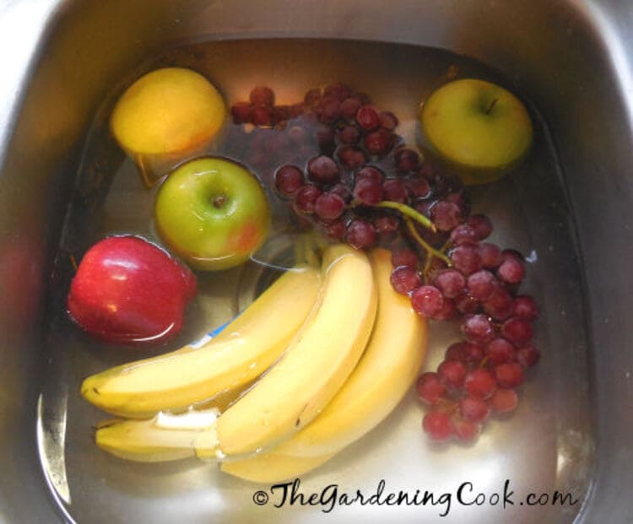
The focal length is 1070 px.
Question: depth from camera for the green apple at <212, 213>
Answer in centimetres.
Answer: It's roughly 68.1 centimetres from the lens.

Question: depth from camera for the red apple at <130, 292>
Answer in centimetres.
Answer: It's roughly 67.2 centimetres from the lens.

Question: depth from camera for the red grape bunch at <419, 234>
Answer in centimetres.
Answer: It's roughly 70.3 centimetres from the lens.

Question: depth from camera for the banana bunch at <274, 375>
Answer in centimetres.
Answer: It's roughly 64.6 centimetres from the lens.

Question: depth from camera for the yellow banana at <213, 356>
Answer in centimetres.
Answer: It's roughly 66.3 centimetres from the lens.

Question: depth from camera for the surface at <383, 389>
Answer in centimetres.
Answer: It's roughly 66.1 centimetres from the lens.

